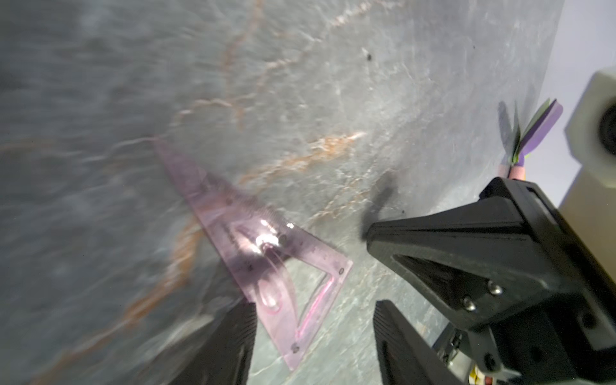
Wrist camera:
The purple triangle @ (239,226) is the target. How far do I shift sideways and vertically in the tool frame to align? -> You'd move 2.8 centimetres left and 3.7 centimetres up.
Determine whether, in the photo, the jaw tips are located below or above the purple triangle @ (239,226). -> In the photo, the jaw tips are below the purple triangle @ (239,226).
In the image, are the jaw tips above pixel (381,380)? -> Yes.
